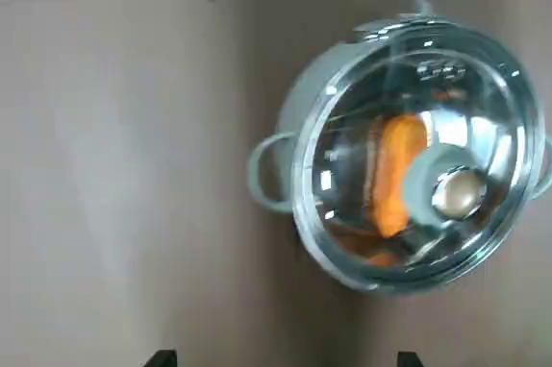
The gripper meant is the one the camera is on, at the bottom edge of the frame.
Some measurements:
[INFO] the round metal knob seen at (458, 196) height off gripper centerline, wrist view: up by 2.5 in
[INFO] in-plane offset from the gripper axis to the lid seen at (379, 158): right by 3.1 in; up by 4.0 in
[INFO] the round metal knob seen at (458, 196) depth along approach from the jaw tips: 5.9 in
